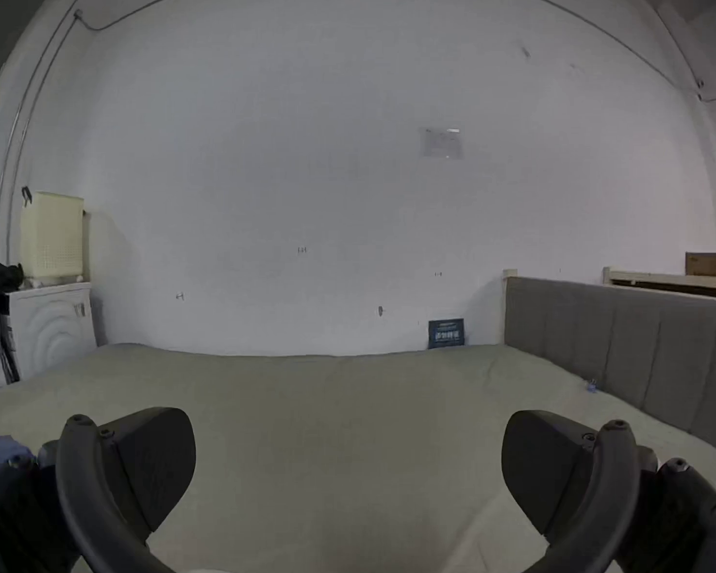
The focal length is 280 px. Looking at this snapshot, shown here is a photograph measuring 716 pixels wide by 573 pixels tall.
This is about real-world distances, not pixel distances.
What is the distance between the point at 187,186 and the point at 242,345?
0.824 meters

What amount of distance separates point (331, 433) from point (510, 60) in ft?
6.809

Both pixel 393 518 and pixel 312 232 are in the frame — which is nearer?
pixel 393 518

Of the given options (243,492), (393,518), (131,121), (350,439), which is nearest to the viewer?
(393,518)

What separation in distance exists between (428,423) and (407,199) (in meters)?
0.940

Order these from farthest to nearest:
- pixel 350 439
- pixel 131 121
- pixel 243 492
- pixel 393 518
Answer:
pixel 131 121
pixel 350 439
pixel 243 492
pixel 393 518

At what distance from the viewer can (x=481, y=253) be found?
1.230m

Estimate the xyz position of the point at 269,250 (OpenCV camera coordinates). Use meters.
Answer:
(-0.393, -0.160, 1.181)

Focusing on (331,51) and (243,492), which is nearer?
(243,492)

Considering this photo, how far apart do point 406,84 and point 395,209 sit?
0.687 metres

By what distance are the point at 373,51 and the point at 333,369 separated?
1.575 m

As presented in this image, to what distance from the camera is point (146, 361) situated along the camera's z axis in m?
0.945

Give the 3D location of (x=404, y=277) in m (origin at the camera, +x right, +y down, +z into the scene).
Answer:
(0.206, -0.042, 1.221)

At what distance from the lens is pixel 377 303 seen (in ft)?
4.013

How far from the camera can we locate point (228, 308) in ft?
3.905

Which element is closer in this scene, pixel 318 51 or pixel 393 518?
pixel 393 518

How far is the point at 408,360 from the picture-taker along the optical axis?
3.477ft

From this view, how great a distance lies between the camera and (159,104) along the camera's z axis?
1.067 meters

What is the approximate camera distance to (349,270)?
1207mm

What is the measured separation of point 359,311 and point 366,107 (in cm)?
97.7

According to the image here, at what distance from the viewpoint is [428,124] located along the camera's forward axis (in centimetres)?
117.1

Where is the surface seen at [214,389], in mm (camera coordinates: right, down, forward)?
(-460, 336, 773)

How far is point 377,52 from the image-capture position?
1.120m
